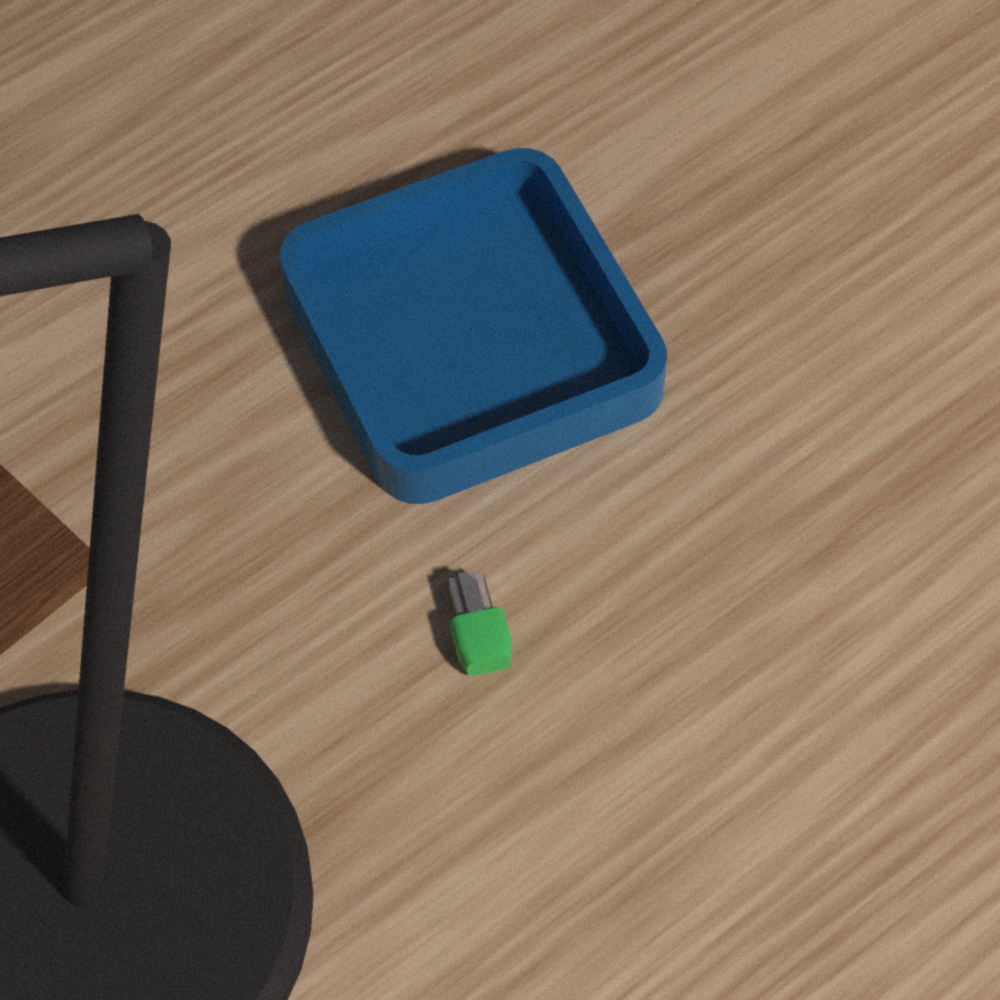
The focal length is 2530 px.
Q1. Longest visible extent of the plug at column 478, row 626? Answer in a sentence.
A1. At its longest, the plug at column 478, row 626 measures roughly 3.4 centimetres.

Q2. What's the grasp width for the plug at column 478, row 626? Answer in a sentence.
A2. The plug at column 478, row 626 has a width of 1.8 centimetres.

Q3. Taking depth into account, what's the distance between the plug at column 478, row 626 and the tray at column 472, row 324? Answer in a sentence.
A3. Going straight from the plug at column 478, row 626 to the tray at column 472, row 324 covers 12.5 centimetres.

